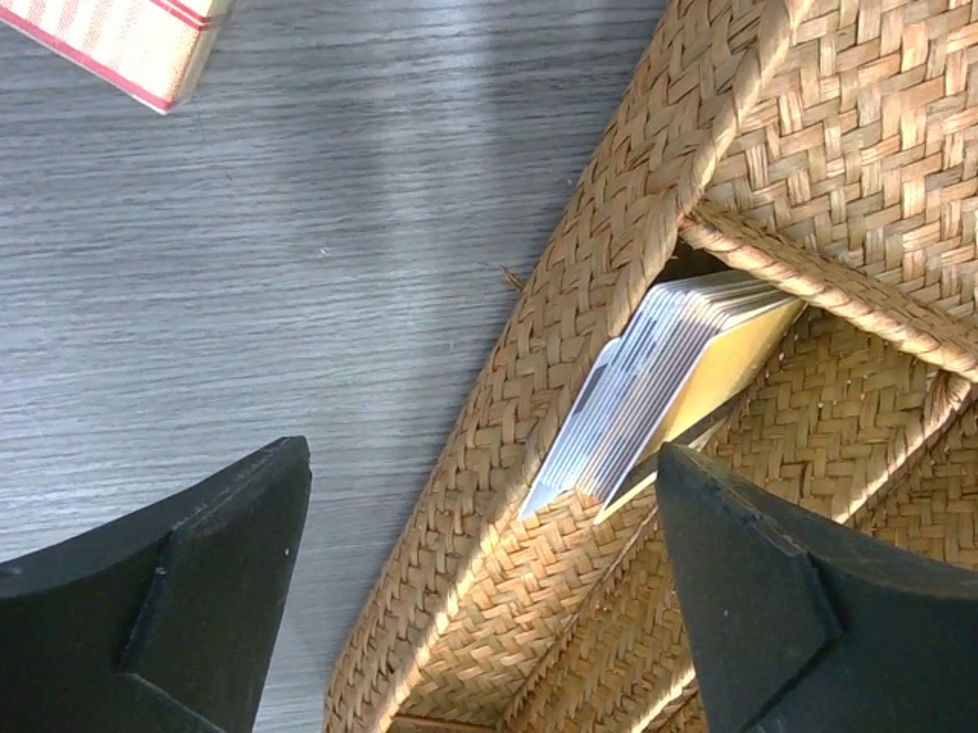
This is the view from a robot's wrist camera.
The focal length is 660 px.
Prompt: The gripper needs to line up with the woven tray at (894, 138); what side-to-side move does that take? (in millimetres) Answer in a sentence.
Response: The TCP must translate sideways to align with the woven tray at (894, 138), by 114 millimeters right.

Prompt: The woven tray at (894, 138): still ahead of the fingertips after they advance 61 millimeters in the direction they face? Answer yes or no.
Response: Yes

